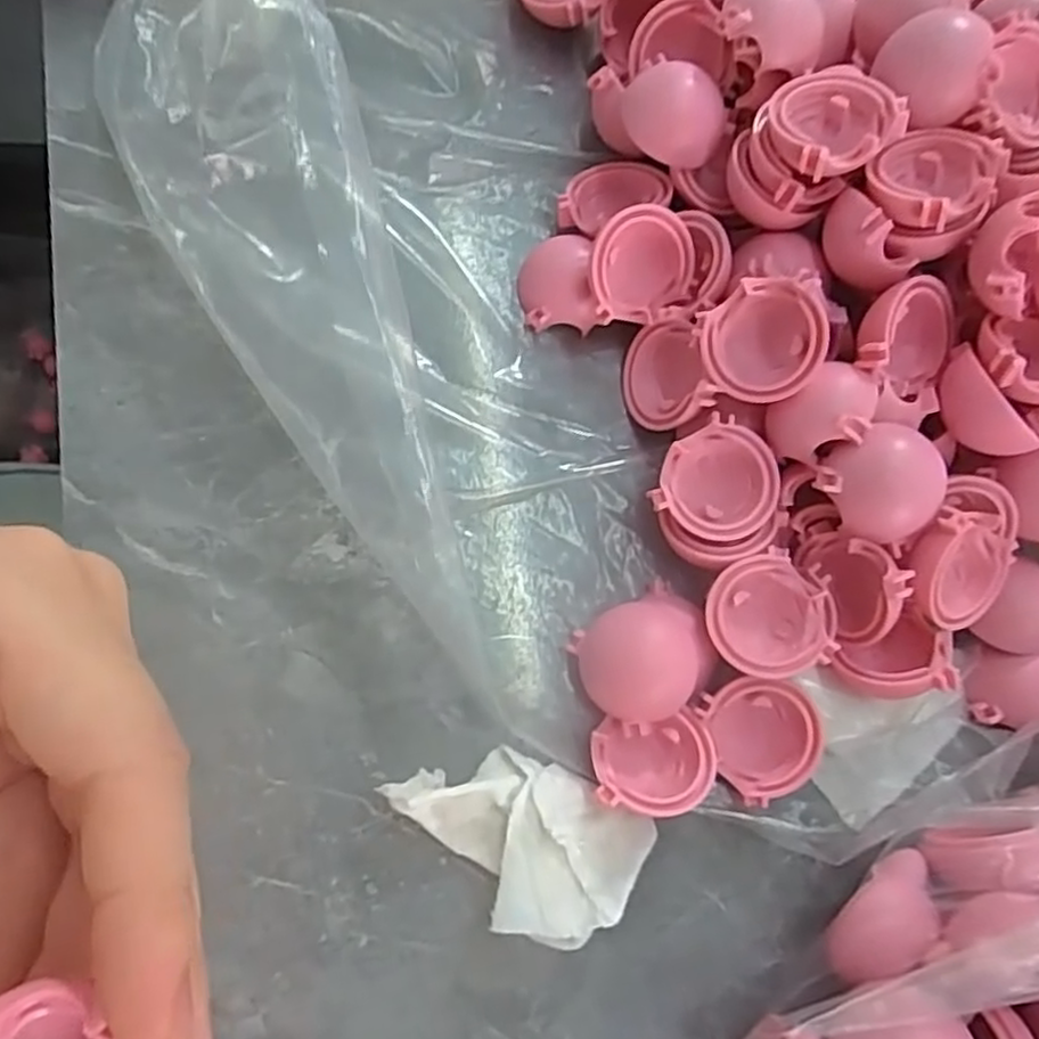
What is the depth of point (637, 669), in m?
0.191
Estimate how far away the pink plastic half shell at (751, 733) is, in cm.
19.6
